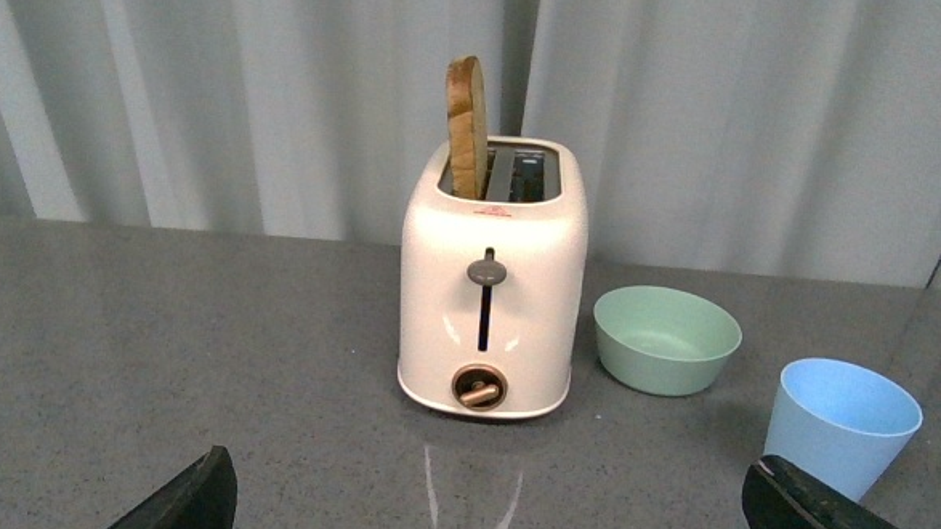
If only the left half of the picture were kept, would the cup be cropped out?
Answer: yes
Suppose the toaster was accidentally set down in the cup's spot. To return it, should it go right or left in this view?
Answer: left
